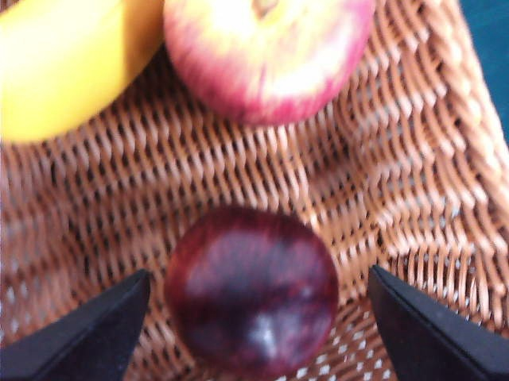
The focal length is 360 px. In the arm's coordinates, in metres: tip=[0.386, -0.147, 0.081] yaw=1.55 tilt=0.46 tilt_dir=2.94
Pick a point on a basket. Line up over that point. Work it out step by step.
Basket: pixel (413, 182)
Where the gripper would land: (263, 277)
Error right in the image ≈ 0.063 m
Error up in the image ≈ 0.034 m
Image right, in the arm's axes = (cos(yaw), sin(yaw)) = (cos(1.55), sin(1.55)) = (0.021, 1.000)
Image up, in the arm's axes = (-sin(yaw), cos(yaw)) = (-1.000, 0.021)
Move = error right · image right + error up · image up = 0.063 · (0.021, 1.000) + 0.034 · (-1.000, 0.021) = (-0.033, 0.064) m
Target = tip + move = (0.386, -0.147) + (-0.033, 0.064) = (0.353, -0.083) m
Length of the move = √((-0.033)² + 0.064²) = 0.072 m
Lined up to begin with (within 0.02 m)? 0.072 ≥ 0.02, so no
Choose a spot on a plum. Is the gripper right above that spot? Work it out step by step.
Plum: pixel (253, 292)
Where the gripper would land: (263, 277)
Error right in the image ≈ -0.005 m
Error up in the image ≈ -0.002 m
Image right, in the arm's axes = (cos(yaw), sin(yaw)) = (cos(1.55), sin(1.55)) = (0.021, 1.000)
Image up, in the arm's axes = (-sin(yaw), cos(yaw)) = (-1.000, 0.021)
Move = error right · image right + error up · image up = -0.005 · (0.021, 1.000) + (-0.002) · (-1.000, 0.021) = (0.002, -0.005) m
Target = tip + move = (0.386, -0.147) + (0.002, -0.005) = (0.388, -0.152) m
Length of the move = √(0.002² + (-0.005)²) = 0.005 m
Lined up (within 0.02 m)? 0.005 < 0.02, so yes
